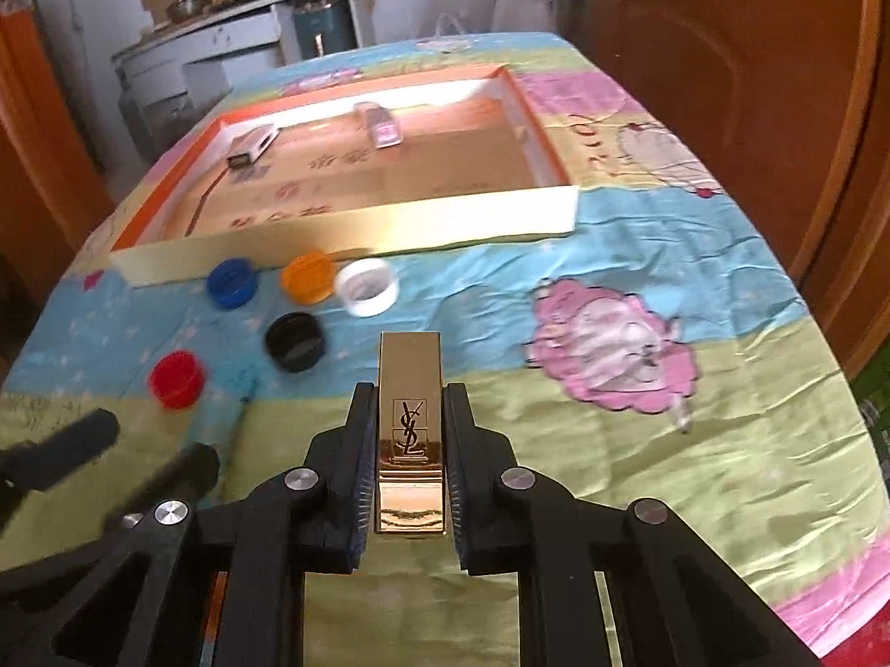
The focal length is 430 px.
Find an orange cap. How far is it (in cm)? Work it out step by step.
Position in the image: (307, 277)
Edges: (283, 289), (334, 268)
Size in the image = sqrt((334 - 283)^2 + (289 - 268)^2) = 55 px
Actual size: about 3.0 cm
Depth = focal length * actual size / size in the image = 430 * 3.0 / 55 = 23.5 cm
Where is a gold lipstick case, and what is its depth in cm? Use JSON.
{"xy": [412, 463], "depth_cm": 10.2}
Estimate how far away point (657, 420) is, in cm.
14.7
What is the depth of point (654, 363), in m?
0.17
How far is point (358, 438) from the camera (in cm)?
9.0
